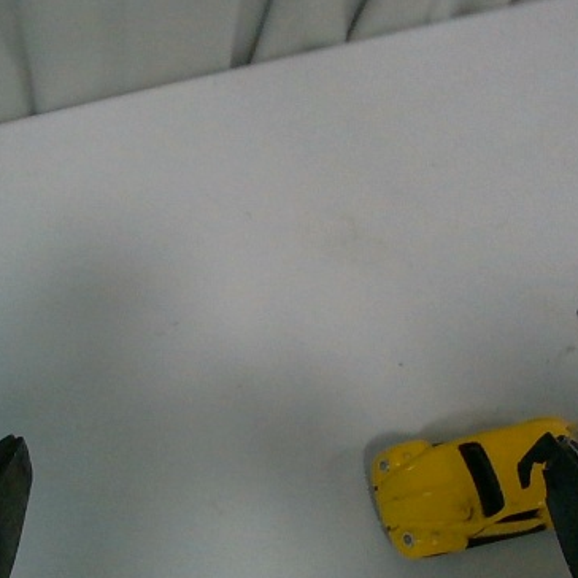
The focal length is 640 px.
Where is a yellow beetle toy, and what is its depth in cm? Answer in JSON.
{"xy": [461, 494], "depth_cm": 25.6}
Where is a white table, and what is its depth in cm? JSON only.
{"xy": [235, 235], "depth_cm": 35.7}
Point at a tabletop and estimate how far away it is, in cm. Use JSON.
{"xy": [235, 283], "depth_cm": 34.1}
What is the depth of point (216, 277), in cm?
34.2
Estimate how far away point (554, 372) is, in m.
0.324
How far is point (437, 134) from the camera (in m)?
0.407
